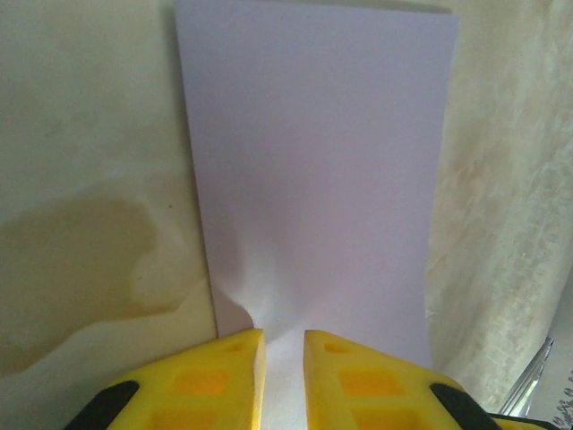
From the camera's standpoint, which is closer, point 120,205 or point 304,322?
point 120,205

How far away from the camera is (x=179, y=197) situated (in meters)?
0.067

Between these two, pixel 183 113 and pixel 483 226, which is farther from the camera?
pixel 483 226

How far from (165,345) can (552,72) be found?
0.237 metres

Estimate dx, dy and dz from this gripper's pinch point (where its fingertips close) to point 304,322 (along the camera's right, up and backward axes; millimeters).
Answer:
(6, 3, -11)

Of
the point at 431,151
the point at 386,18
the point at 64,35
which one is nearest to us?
the point at 64,35

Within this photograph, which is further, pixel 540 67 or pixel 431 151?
pixel 540 67

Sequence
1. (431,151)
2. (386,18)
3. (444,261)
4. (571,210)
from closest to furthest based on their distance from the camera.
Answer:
(386,18) < (431,151) < (444,261) < (571,210)

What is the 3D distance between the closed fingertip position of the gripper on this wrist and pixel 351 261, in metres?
0.035

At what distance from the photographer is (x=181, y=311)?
0.075m

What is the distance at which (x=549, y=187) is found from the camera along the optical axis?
0.262m

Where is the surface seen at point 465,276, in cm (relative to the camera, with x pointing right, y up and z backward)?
(10.1, -3.2, -19.1)

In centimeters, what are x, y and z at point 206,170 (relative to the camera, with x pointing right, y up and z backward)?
(-1.5, 0.9, -6.9)

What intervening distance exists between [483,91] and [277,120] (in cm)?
10.9

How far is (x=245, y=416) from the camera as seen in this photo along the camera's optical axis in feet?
0.198

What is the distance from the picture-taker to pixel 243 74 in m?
0.069

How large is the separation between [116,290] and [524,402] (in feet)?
2.222

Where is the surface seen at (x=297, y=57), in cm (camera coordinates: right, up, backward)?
(0.4, 3.5, -7.6)

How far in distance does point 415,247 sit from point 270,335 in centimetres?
7.5

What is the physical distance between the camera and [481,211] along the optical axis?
179 millimetres

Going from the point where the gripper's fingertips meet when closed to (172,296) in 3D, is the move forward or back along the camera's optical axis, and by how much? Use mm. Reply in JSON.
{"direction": "back", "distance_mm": 21}

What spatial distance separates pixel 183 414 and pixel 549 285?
18.24 inches

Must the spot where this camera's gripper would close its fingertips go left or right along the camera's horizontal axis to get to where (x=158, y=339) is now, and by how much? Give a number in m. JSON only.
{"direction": "left", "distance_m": 0.026}

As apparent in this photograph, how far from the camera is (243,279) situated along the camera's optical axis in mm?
84

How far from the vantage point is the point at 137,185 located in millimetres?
61

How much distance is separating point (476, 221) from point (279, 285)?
5.25 inches

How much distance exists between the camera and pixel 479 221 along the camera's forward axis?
0.181m
